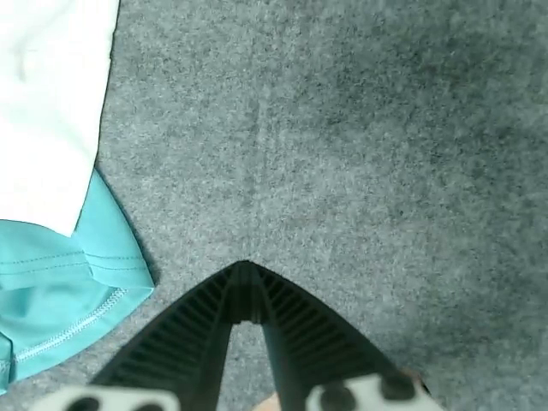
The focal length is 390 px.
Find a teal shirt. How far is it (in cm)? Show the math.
Position in the image: (60, 291)
Opposite edges: (17, 221), (85, 347)
Size in the image = sqrt((85 - 17)**2 + (347 - 221)**2) = 143 px
Real size ~ 9.2 cm
Distance = focal length * real size / size in the image = 390 * 9.2 / 143 = 25.1 cm
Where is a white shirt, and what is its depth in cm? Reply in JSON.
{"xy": [47, 111], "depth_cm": 20.5}
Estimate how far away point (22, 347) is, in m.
0.254
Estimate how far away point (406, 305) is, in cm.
23.9
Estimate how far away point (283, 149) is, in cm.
21.6
